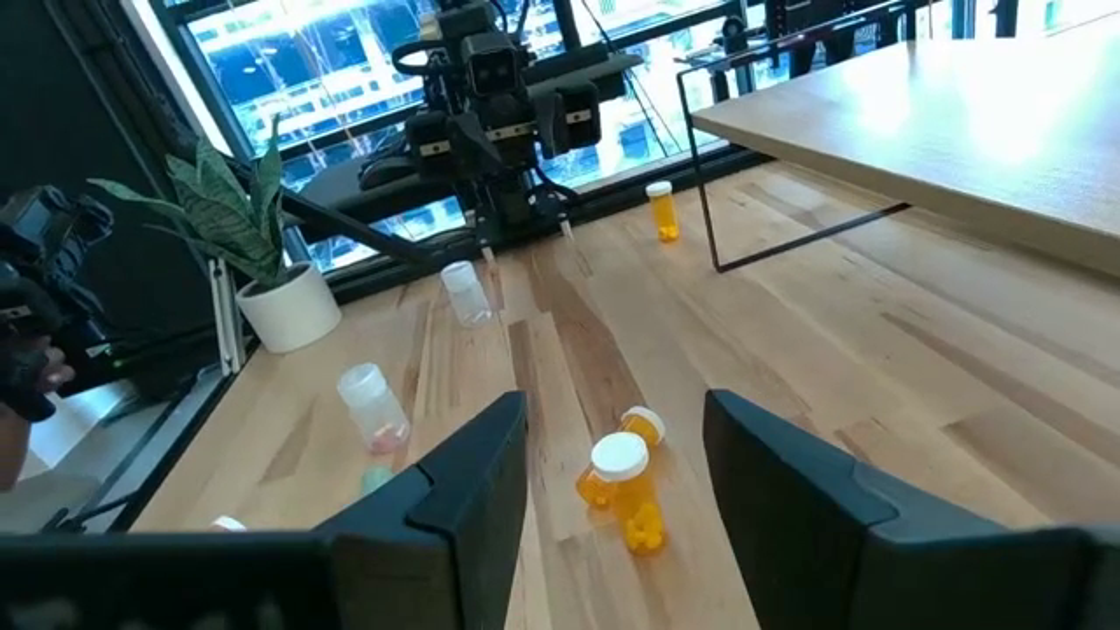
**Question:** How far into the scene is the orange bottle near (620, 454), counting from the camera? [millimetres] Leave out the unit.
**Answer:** 267

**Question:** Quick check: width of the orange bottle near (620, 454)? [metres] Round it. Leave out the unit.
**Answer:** 0.02

